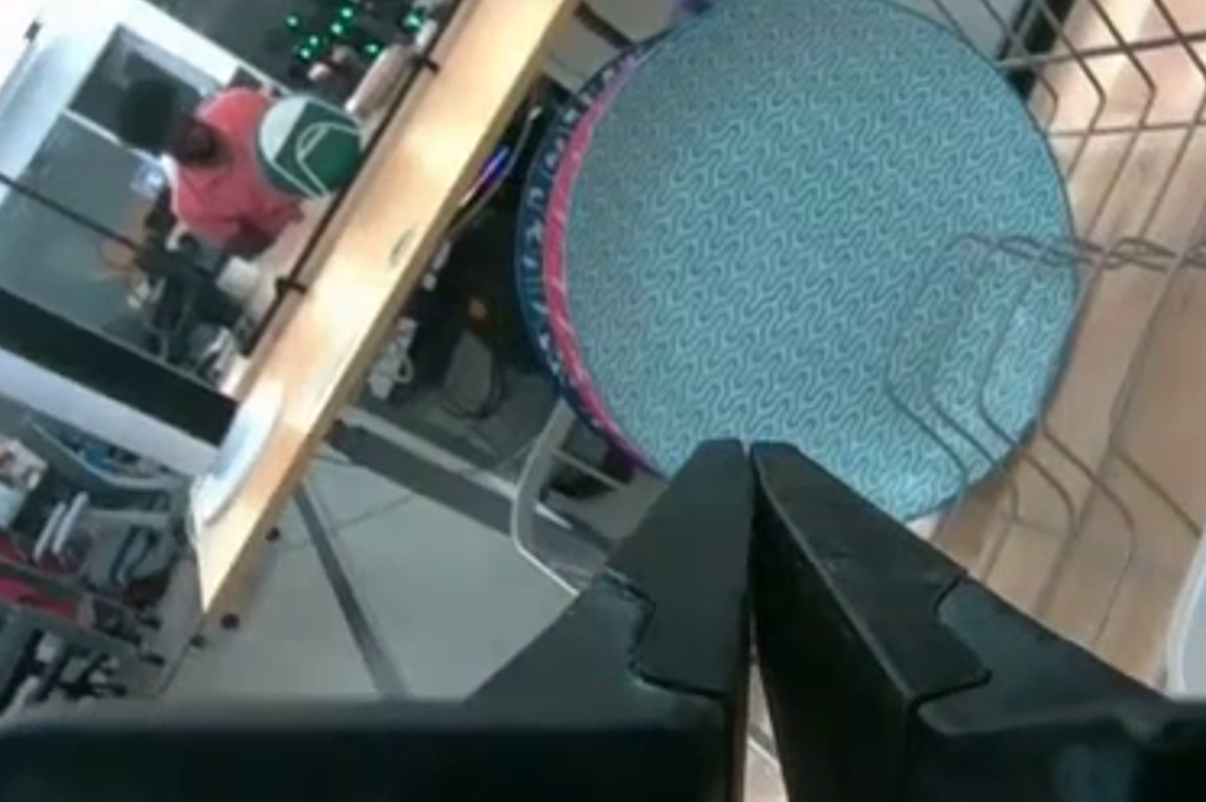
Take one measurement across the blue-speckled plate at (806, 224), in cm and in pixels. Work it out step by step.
Real size ≈ 23.3 cm
Edge pixels: (524, 187), (1080, 294)
Size in pixels = √((1080 − 524)² + (294 − 187)²) = 566 px
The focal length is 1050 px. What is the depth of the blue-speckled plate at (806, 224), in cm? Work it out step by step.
Depth = focal length × real size ÷ size in pixels = 1050 × 23.3 ÷ 566 = 43.2 cm
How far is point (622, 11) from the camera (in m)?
3.120
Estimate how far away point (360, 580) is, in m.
3.256
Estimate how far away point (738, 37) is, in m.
0.408
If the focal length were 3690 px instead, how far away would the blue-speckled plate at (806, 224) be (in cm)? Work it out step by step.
Depth = focal length × real size ÷ size in pixels = 3690 × 23.3 ÷ 566 = 151.9 cm
